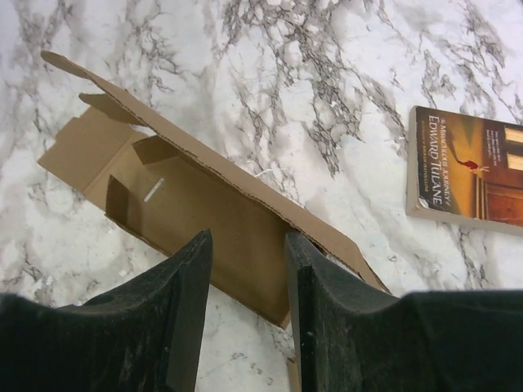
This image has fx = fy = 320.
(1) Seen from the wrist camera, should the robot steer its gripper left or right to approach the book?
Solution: right
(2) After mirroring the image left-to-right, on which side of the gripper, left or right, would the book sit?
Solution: left
